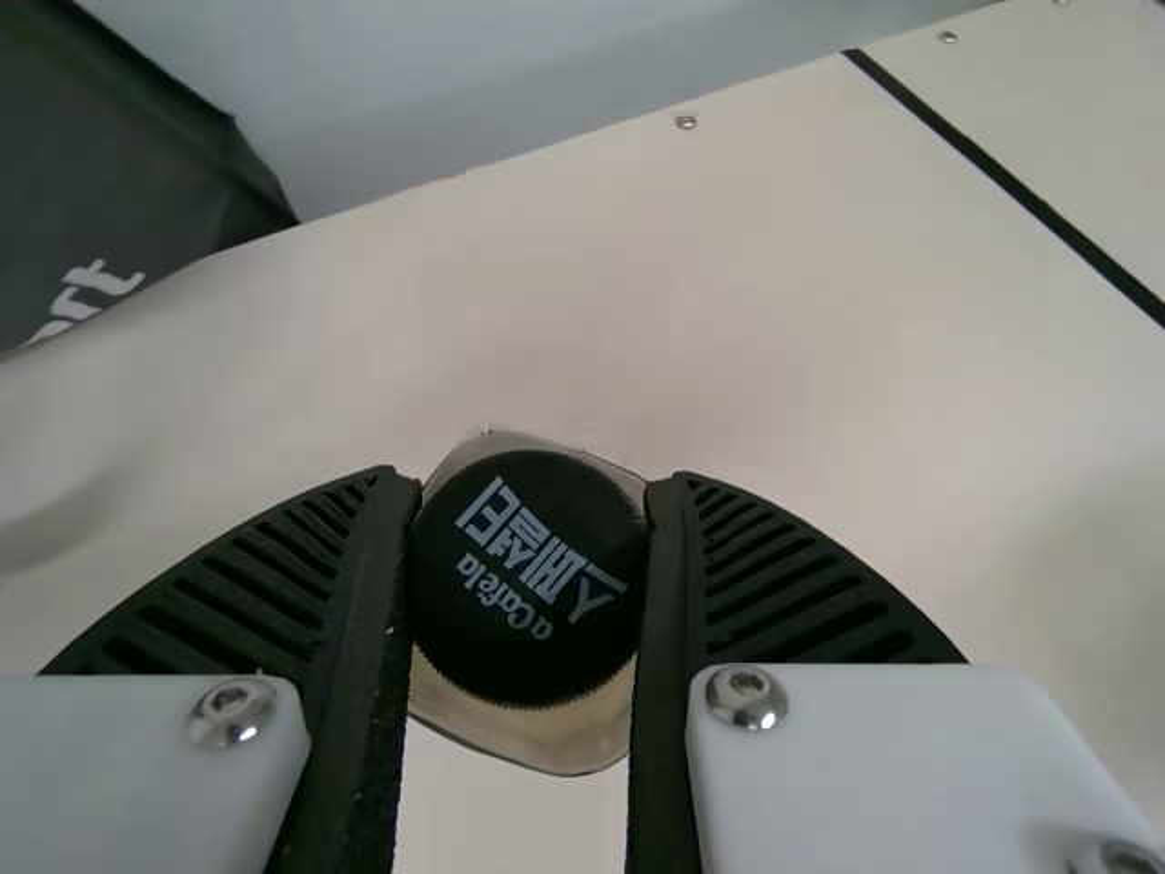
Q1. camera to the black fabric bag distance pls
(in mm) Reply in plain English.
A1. Measured from the camera, the black fabric bag is 298 mm away.

